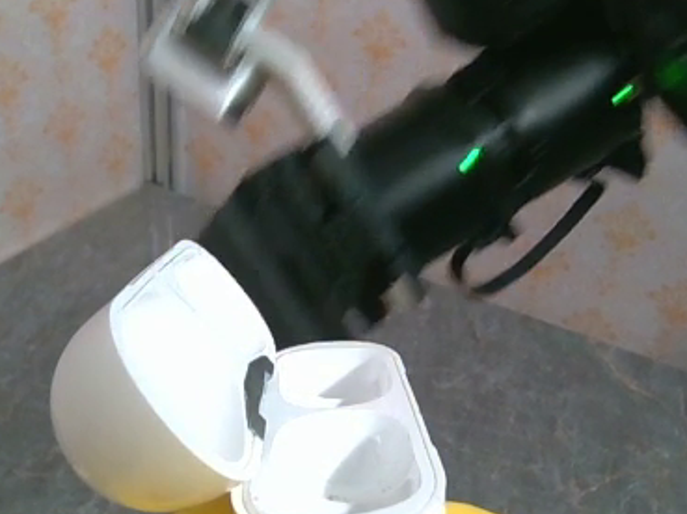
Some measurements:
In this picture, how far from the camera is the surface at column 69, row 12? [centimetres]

Close to 73.6 centimetres.

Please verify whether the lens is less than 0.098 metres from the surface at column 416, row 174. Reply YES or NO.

NO

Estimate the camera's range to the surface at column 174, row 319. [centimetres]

Around 7.4 centimetres.

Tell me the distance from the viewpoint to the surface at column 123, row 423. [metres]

Looks like 0.061 metres.

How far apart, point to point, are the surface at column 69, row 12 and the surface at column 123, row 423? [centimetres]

Just about 76.7 centimetres.

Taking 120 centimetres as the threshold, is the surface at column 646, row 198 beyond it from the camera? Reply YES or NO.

NO

